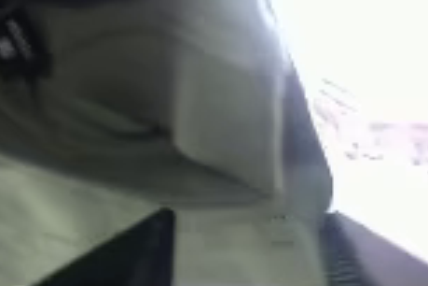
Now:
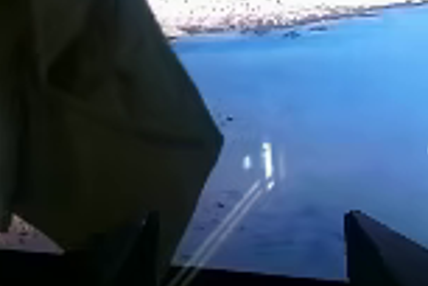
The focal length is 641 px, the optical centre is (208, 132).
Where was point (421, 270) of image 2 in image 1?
on the gripper
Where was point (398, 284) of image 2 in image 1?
on the gripper
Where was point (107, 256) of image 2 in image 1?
on the gripper
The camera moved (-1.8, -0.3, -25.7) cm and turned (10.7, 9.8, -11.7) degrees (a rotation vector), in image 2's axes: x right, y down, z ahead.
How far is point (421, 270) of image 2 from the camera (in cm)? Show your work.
Match in image 1: it moves with the camera, so can't triangulate
Estimated depth ~ 12.6 cm
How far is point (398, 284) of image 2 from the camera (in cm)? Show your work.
Match in image 1: it moves with the camera, so can't triangulate
Estimated depth ~ 12.9 cm
